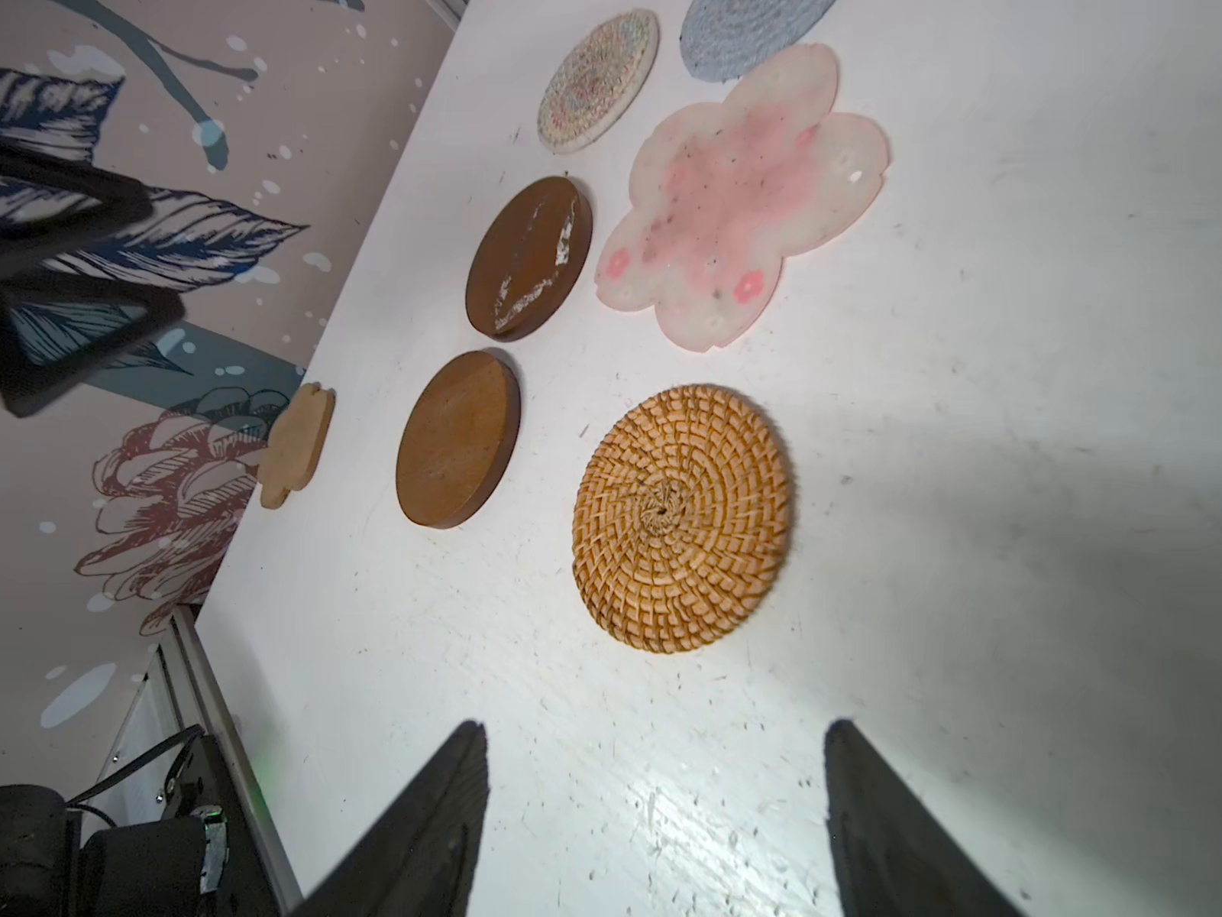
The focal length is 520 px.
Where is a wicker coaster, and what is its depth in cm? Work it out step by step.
Position in the image: (680, 526)
Opposite edges: (681, 387), (681, 649)
Span in pixels = 649 − 387 = 262 px
Actual span ≈ 10.5 cm
Distance from the camera = focal length × actual span ÷ span in pixels = 520 × 10.5 ÷ 262 = 20.8 cm
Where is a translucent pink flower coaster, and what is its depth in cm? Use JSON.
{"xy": [757, 173], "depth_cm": 25.0}
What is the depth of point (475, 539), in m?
0.296
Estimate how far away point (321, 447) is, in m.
0.458
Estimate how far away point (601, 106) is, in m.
0.345
